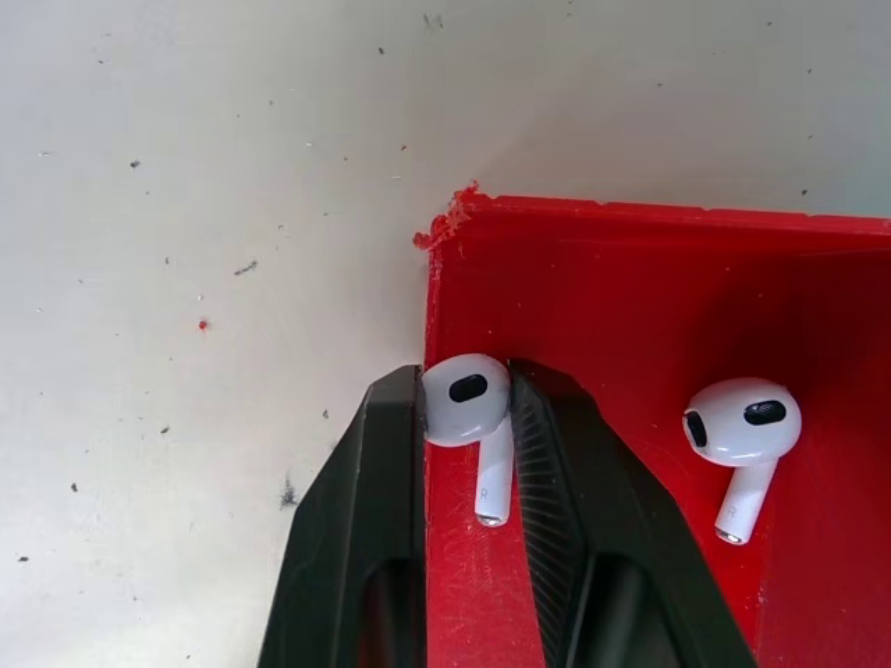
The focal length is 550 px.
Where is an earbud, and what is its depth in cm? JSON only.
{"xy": [744, 420], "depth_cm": 9.9}
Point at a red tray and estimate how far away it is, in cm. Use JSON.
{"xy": [629, 326], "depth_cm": 10.7}
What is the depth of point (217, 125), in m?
0.105
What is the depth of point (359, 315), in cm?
11.0
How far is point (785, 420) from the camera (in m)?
0.099
